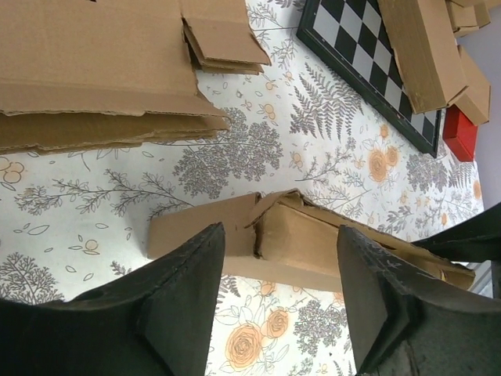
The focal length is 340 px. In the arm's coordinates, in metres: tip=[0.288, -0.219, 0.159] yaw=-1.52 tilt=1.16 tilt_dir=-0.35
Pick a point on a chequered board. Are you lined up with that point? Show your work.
Chequered board: at (341, 27)
Where the gripper would land if lowered straight down: (263, 234)
Error right in the picture ~ 0.197 m
Error up in the picture ~ 0.246 m
Picture right, in the arm's axes = (cos(yaw), sin(yaw)) = (cos(-1.52), sin(-1.52)) = (0.051, -0.999)
Picture up, in the arm's axes = (-sin(yaw), cos(yaw)) = (0.999, 0.051)
Move = error right * picture right + error up * picture up = 0.197 * (0.051, -0.999) + 0.246 * (0.999, 0.051) = (0.256, -0.184) m
New position = tip + move = (0.288, -0.219) + (0.256, -0.184) = (0.544, -0.403) m
Length of the move = sqrt(0.256**2 + (-0.184)**2) = 0.315 m
Lined up (within 0.02 m)? 0.315 >= 0.02, so no
